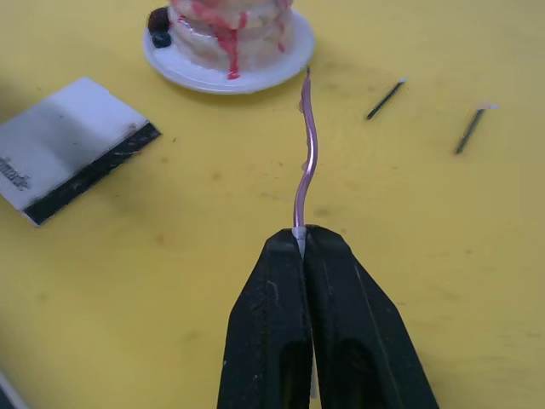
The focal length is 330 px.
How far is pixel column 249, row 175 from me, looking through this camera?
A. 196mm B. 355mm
A
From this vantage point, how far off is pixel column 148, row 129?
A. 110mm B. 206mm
B
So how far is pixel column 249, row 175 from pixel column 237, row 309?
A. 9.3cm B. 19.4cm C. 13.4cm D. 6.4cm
C
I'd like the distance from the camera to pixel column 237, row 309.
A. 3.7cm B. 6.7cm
B
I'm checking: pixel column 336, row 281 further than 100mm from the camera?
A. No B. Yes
A
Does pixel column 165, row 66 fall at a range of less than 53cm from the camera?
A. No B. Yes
B
